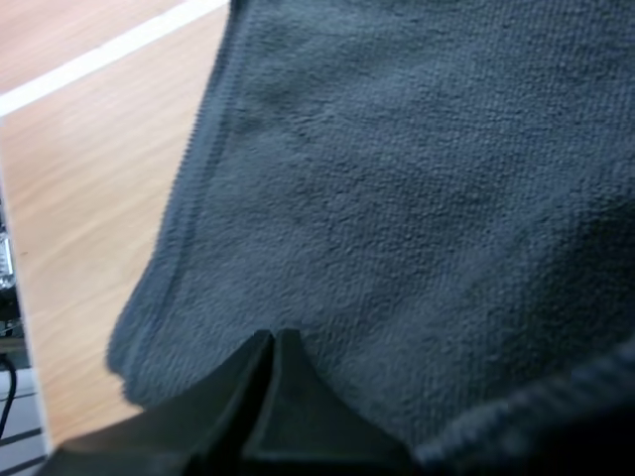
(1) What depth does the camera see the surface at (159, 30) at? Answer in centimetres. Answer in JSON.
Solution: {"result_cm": 17.4}
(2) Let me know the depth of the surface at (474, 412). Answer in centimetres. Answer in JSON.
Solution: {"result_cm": 10.6}
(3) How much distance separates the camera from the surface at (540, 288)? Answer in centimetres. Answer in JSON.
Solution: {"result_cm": 11.0}
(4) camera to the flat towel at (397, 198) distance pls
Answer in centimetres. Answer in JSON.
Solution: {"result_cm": 12.7}
